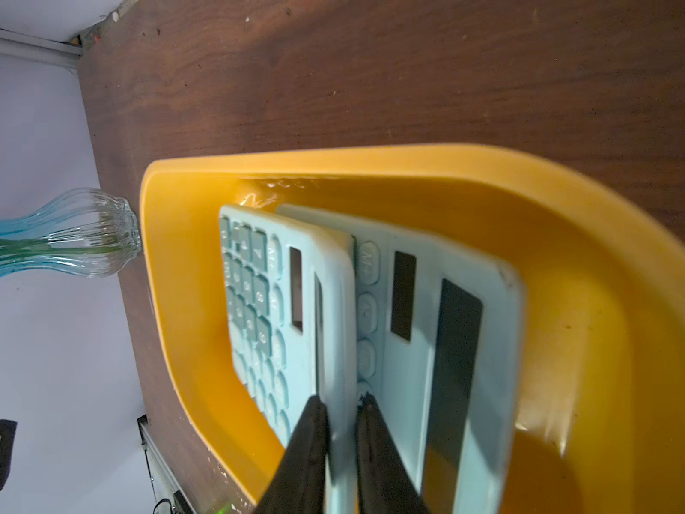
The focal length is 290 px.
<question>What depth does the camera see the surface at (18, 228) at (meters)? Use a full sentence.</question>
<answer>The surface at (18, 228) appears at a camera distance of 0.325 meters.</answer>
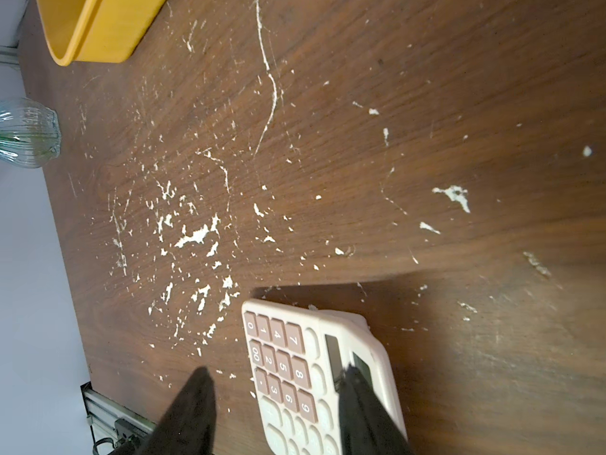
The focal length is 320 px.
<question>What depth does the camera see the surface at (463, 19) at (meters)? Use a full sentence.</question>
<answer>The surface at (463, 19) appears at a camera distance of 0.144 meters.</answer>
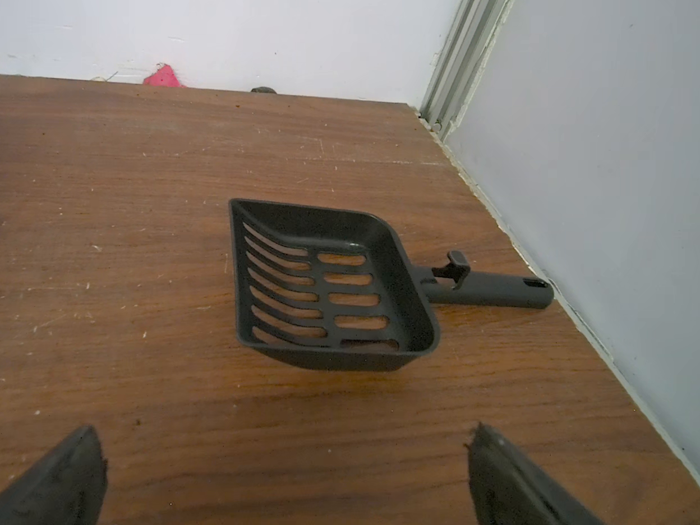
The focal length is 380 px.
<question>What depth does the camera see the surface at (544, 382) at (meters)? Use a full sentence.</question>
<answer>The surface at (544, 382) appears at a camera distance of 0.251 meters.</answer>
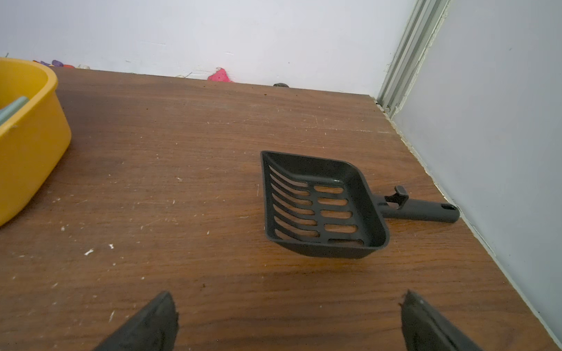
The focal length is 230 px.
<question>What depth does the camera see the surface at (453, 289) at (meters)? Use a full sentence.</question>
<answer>The surface at (453, 289) appears at a camera distance of 0.203 meters.</answer>
